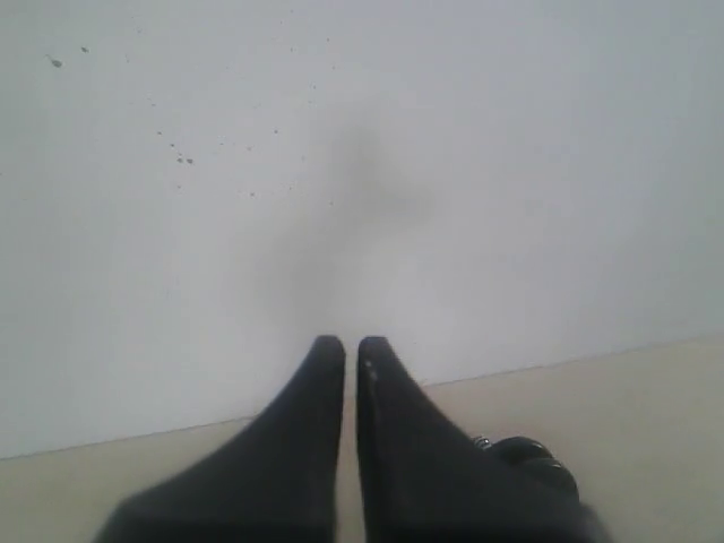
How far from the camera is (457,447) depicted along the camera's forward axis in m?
0.08

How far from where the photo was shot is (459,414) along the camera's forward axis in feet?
2.35

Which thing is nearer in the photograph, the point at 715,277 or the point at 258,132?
the point at 258,132

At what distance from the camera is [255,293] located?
618 mm

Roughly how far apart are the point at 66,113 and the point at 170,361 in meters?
0.28

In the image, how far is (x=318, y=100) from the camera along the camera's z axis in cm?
56.1

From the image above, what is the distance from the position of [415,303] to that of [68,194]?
0.40 meters

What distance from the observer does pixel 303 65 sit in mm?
542

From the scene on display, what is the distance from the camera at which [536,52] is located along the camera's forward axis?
2.066 feet

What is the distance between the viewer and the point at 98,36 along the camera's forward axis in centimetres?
47.6

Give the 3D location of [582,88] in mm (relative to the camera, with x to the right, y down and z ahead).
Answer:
(265, -187, 668)

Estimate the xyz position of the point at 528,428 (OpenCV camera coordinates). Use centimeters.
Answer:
(21.0, 22.5, 69.5)

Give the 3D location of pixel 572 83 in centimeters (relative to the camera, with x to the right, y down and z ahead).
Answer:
(25.2, -19.2, 66.1)

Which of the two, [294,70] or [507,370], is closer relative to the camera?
[294,70]

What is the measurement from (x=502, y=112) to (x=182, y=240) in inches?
15.06

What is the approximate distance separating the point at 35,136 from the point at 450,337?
1.723 ft

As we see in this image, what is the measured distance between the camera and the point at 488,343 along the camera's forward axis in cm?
77.2

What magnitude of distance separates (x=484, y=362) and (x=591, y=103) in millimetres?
367

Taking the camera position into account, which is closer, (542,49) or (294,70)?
(294,70)

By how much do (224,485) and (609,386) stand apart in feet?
2.73

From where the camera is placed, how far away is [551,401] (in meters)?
0.75

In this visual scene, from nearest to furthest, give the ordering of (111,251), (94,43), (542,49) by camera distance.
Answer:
(94,43)
(111,251)
(542,49)

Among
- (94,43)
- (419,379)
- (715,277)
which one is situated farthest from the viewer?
(715,277)
